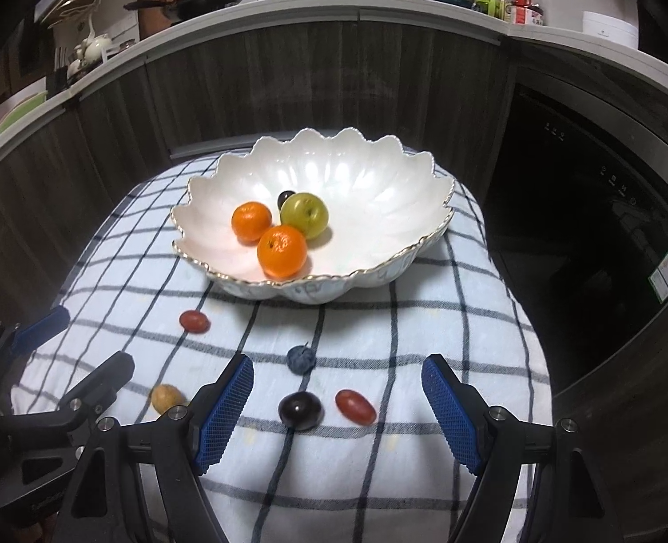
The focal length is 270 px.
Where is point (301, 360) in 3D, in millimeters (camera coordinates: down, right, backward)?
(63, -23, -187)

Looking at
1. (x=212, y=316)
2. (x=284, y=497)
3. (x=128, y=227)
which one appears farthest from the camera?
(x=128, y=227)

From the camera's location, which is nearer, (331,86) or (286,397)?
(286,397)

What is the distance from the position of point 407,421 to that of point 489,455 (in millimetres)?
117

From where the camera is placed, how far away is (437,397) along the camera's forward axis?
93mm

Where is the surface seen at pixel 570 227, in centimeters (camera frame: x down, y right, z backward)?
(-8.9, 44.8, -37.1)

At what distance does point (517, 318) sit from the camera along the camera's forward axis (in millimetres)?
212

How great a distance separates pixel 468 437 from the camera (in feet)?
0.209

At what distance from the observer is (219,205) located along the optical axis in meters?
0.301

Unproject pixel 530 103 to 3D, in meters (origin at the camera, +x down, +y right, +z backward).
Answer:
(-0.393, 0.448, -0.415)

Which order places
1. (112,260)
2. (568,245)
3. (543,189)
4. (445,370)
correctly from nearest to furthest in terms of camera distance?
(445,370)
(112,260)
(568,245)
(543,189)

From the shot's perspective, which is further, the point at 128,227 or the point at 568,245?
the point at 568,245

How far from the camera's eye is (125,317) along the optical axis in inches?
8.93

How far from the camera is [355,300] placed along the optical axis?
23.4 cm

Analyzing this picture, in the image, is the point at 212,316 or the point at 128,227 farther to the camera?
the point at 128,227

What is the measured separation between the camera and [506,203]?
0.614m

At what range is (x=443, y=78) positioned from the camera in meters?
0.521

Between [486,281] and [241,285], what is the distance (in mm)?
217

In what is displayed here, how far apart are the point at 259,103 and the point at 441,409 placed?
2.477ft

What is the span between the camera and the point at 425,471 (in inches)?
5.25

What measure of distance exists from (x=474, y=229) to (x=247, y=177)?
0.970 ft

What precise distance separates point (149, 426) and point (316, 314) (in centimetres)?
17.4

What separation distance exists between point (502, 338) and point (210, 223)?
0.311 m
